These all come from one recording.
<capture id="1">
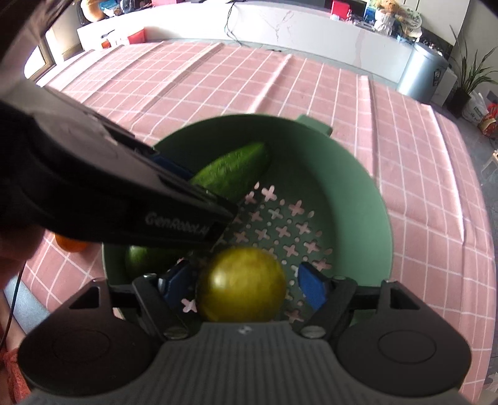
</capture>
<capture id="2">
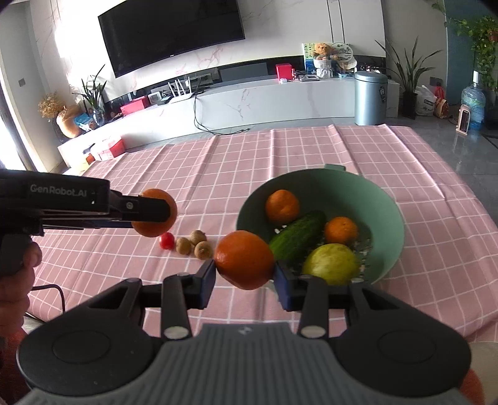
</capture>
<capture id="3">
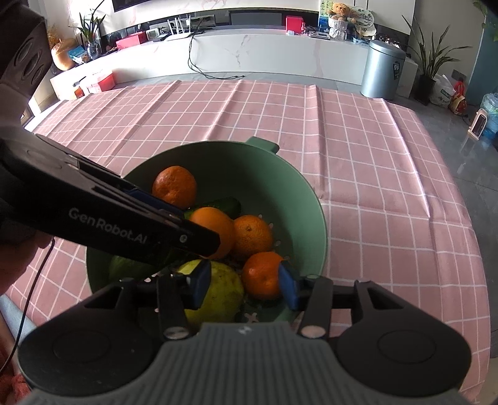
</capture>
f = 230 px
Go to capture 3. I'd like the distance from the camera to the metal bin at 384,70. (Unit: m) roughly 1.026 m
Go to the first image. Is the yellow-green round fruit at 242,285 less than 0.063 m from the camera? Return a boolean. false
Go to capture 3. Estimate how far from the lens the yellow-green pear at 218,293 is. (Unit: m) roughly 0.159 m
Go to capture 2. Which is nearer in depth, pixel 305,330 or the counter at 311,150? pixel 305,330
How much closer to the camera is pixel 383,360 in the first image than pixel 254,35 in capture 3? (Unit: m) 1.202 m
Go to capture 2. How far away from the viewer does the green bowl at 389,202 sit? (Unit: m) roughly 0.245 m
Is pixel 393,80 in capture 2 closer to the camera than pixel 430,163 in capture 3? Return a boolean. false
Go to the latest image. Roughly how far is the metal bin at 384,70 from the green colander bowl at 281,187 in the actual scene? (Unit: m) roughly 1.401 m
